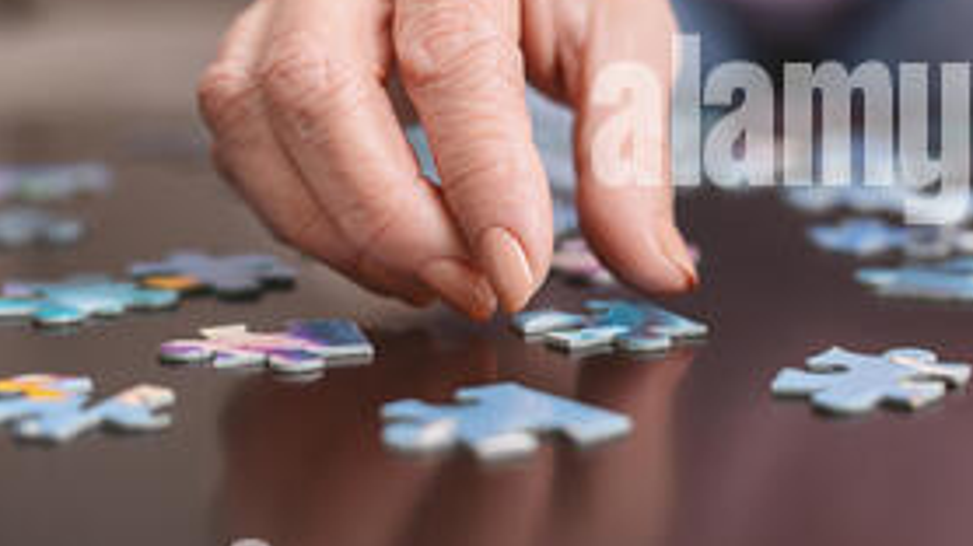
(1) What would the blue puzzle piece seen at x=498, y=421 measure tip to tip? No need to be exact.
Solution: 26 mm
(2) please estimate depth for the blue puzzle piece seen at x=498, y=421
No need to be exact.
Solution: 252 mm
